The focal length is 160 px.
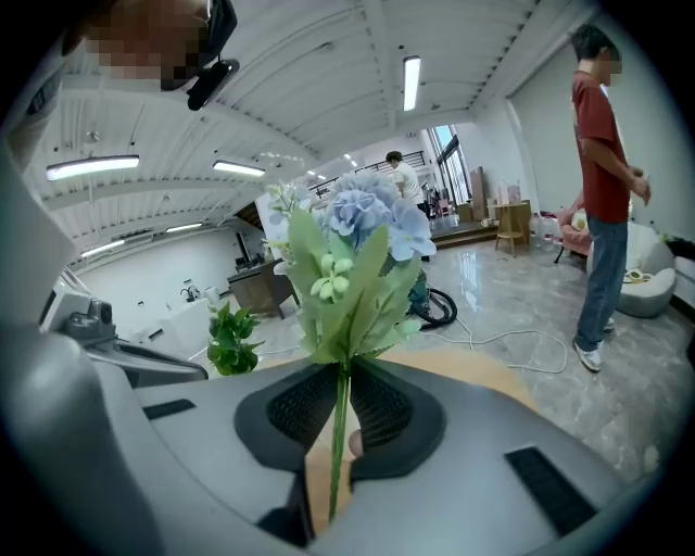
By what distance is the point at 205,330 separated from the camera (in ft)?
7.303

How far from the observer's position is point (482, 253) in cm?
215.1

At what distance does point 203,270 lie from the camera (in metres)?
4.697

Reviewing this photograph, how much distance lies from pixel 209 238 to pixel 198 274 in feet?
4.516

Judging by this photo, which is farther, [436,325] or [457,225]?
[457,225]

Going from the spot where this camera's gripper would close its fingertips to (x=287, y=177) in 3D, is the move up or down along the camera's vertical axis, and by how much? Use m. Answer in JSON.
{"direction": "up", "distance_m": 2.709}

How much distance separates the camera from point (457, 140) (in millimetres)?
3584

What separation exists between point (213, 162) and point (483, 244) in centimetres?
521.0

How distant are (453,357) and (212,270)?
687.4 cm

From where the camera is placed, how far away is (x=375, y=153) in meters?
5.901

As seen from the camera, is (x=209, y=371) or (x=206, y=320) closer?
(x=209, y=371)

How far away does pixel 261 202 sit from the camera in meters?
4.432

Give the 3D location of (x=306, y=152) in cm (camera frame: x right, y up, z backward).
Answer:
(-87.9, 276.9, -311.9)

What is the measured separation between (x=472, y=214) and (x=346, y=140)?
145.73 inches

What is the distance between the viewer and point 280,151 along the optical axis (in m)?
2.839

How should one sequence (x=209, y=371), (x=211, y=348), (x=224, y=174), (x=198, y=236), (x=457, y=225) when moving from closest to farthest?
(x=211, y=348) → (x=209, y=371) → (x=224, y=174) → (x=457, y=225) → (x=198, y=236)

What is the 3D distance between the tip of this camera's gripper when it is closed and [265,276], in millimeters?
2110

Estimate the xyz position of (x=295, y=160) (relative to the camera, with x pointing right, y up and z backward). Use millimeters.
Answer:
(-1234, 2859, -3463)

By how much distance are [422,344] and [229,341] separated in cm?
112.0

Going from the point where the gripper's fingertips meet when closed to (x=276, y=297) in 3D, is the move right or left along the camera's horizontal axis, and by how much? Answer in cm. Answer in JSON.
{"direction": "left", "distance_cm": 91.6}

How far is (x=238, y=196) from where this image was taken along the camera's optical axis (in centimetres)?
420.7

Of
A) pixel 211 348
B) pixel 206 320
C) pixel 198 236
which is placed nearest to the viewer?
pixel 211 348

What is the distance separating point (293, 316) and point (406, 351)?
1.530m

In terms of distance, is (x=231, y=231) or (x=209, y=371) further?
(x=231, y=231)

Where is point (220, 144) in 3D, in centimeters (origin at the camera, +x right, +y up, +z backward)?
(-203.6, 214.0, -185.0)

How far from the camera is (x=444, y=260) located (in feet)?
7.875

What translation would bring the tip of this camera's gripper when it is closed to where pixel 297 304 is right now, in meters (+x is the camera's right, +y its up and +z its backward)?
(-0.749, -0.384, -2.346)
